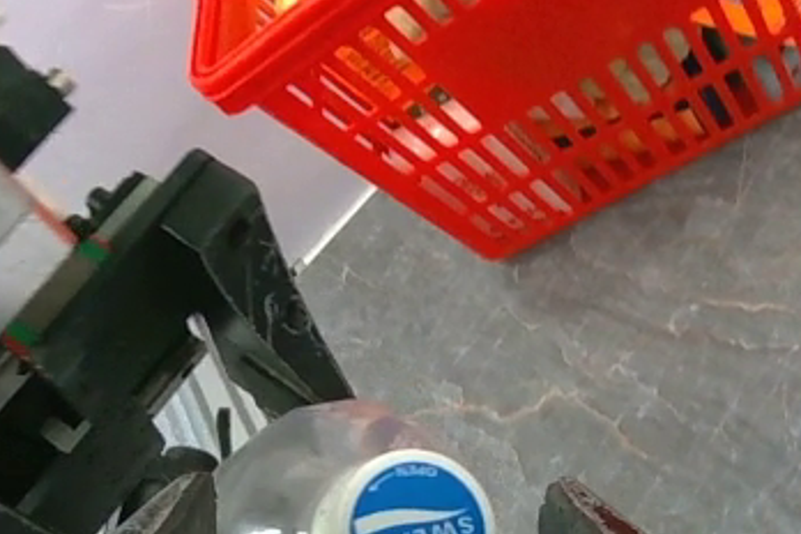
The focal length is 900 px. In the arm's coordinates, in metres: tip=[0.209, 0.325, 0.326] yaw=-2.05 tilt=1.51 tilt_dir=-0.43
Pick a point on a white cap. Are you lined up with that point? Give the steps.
White cap: at (401, 525)
Spot straight below the gripper: (385, 501)
Gap right in the image ≈ 0.000 m
Gap up in the image ≈ -0.003 m
Image right, in the arm's axes = (cos(yaw), sin(yaw)) = (cos(-2.05), sin(-2.05)) = (-0.461, -0.887)
Image up, in the arm's axes = (-sin(yaw), cos(yaw)) = (0.887, -0.461)
Move = gap right × image right + gap up × image up = 0.000 × (-0.461, -0.887) + (-0.003) × (0.887, -0.461) = (-0.003, 0.001) m
New position = tip + move = (0.209, 0.325) + (-0.003, 0.001) = (0.206, 0.326) m
Length of the move = √((-0.003)² + 0.001²) = 0.003 m
Lined up (within 0.02 m)? 0.003 < 0.02, so yes
